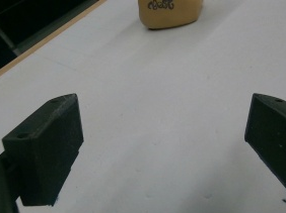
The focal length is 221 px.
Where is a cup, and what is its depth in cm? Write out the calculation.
Pixel: (171, 12)
Opposite edges: (139, 15), (199, 15)
Size in pixels = 199 - 139 = 60 px
True size ≈ 7.3 cm
Depth = focal length × true size / size in pixels = 221 × 7.3 / 60 = 26.9 cm
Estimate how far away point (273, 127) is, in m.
0.088
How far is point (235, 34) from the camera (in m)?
0.224
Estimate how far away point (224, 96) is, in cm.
17.5
